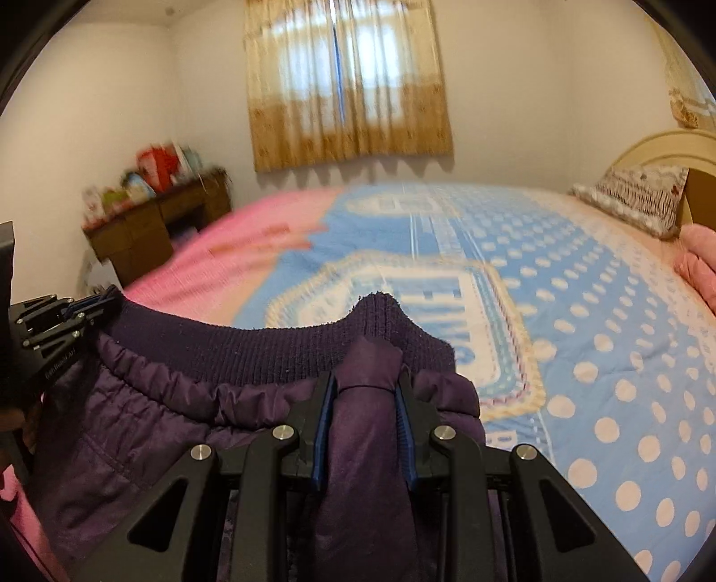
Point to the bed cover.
(581, 313)
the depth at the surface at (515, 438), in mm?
186
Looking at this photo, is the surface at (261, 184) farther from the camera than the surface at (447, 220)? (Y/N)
Y
